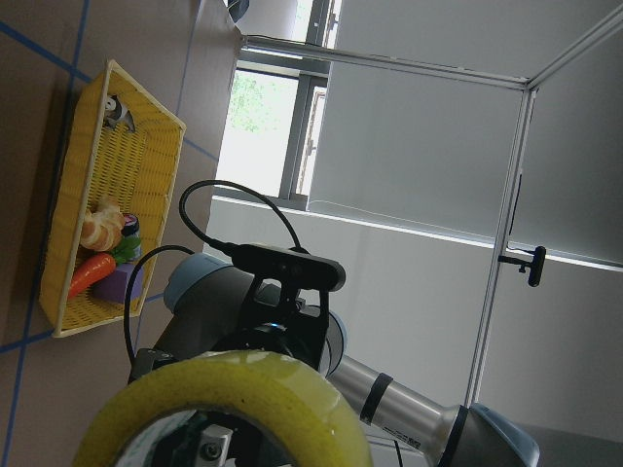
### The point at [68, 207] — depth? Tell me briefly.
63.1cm or so.

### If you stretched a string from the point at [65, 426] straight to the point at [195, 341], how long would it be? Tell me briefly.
55.6cm or so.

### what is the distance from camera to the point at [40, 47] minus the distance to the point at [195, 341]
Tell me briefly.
Approximately 14.8cm.

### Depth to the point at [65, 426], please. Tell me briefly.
About 79.9cm from the camera.

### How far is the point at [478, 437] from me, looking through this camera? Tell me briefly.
62.3cm, roughly.

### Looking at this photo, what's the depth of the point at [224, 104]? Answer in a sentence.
The camera is 137.2cm from the point at [224, 104].

